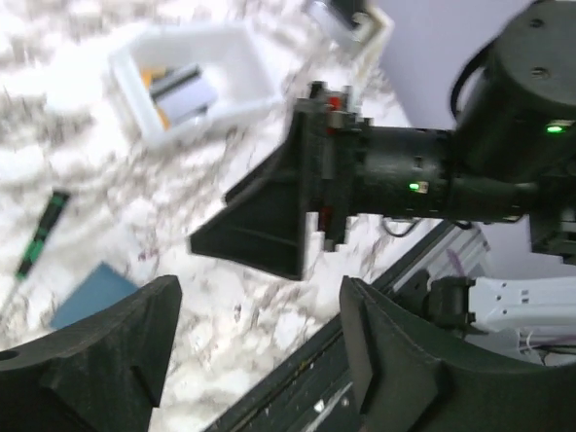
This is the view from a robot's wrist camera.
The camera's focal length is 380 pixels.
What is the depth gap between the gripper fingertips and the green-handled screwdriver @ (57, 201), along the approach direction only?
0.203 meters

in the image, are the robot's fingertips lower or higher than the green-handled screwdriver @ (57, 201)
lower

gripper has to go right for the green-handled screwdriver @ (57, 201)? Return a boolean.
false

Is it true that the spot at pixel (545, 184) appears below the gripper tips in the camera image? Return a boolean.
false

